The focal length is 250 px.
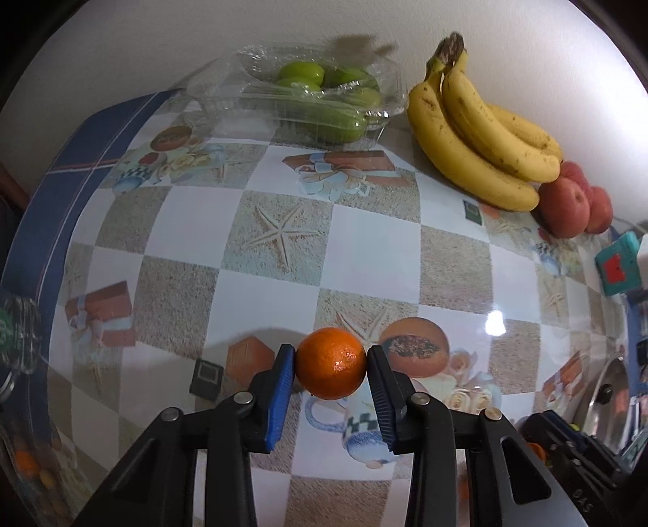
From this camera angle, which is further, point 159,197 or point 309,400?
point 159,197

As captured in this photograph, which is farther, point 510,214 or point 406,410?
point 510,214

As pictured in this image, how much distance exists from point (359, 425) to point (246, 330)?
0.300 feet

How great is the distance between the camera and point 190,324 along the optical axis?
141 millimetres

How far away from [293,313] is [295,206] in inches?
2.94

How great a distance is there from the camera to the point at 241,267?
6.05 inches

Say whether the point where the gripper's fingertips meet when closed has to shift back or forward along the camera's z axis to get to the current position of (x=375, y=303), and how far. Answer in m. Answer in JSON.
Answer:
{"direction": "forward", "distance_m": 0.026}

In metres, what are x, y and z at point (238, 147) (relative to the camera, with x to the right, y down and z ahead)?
(-0.080, -0.123, 0.187)

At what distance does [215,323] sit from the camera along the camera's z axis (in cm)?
14.4

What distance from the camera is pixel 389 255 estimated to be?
6.54 inches

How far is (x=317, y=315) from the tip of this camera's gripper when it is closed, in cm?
2.8

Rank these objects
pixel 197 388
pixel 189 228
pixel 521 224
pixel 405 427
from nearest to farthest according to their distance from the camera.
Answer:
pixel 405 427 → pixel 197 388 → pixel 189 228 → pixel 521 224

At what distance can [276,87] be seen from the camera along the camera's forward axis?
0.474ft

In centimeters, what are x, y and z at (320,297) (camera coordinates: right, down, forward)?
(-0.4, 0.7, 15.5)

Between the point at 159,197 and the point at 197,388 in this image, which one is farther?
the point at 159,197

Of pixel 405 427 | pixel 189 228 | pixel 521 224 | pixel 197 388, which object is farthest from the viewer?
pixel 521 224

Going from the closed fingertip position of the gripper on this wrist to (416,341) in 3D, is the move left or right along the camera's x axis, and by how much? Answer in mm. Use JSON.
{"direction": "right", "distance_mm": 57}

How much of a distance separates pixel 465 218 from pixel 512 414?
0.561 ft

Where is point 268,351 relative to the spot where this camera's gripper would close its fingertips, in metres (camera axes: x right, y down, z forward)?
(-0.035, 0.005, 0.013)

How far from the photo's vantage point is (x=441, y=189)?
0.191 m

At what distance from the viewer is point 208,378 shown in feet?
0.440

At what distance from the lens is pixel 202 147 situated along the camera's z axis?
0.605 ft

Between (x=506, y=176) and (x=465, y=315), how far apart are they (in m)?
0.138

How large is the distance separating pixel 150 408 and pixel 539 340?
1.030 ft

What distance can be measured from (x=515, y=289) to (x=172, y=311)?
0.871 feet

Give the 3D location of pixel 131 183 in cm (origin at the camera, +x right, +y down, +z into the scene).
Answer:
(-18.3, -9.6, 16.4)

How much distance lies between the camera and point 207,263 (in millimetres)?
151
